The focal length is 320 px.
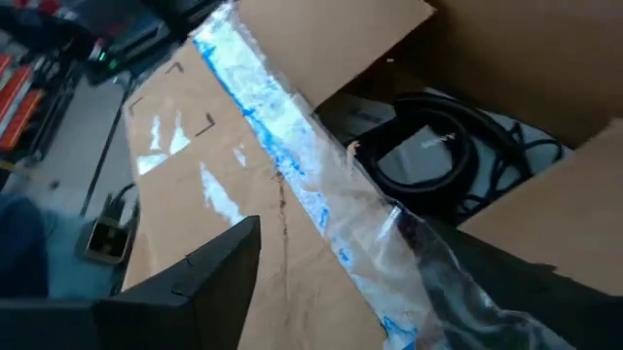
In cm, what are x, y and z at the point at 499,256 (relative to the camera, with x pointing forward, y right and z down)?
(7.5, 4.5, 1.9)

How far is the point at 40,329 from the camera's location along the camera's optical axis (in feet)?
0.119

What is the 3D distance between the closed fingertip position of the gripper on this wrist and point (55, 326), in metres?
0.083

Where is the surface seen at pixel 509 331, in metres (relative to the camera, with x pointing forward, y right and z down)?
(0.062, 0.039, 0.031)

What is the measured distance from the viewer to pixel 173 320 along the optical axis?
0.049m

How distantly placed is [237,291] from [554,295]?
0.215 feet

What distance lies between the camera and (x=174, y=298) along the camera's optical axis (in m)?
0.056

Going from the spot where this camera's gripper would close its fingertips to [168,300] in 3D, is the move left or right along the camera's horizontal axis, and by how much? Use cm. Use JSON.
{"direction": "left", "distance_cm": 3.5}

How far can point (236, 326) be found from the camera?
78 millimetres

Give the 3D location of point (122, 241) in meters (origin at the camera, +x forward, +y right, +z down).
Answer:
(0.369, -0.218, 0.077)

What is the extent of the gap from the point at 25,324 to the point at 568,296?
0.081 meters

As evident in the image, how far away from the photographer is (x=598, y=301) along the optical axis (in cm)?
4.7

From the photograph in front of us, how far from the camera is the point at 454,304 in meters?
0.081

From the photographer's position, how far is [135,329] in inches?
1.58

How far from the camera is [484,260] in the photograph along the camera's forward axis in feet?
0.236

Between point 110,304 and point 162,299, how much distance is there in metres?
0.022

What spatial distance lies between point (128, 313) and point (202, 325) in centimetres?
2.4

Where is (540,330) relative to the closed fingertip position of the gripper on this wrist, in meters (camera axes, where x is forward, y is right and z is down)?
(-0.055, 0.030, 0.008)

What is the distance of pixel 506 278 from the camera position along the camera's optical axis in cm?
6.4

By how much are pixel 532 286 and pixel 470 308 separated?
0.057 ft
